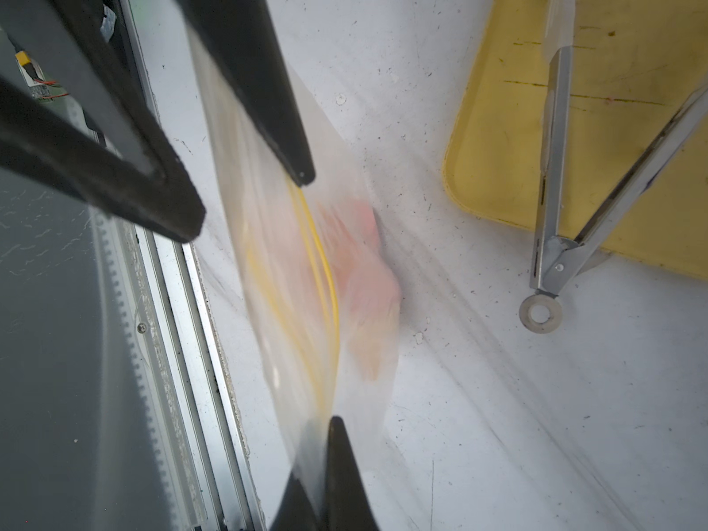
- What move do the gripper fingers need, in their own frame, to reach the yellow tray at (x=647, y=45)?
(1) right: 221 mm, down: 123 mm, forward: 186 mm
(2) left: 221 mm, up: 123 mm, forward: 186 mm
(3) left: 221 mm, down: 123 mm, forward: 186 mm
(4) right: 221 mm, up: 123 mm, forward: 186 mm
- 4
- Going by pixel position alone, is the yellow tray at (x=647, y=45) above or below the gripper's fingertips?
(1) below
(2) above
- 2
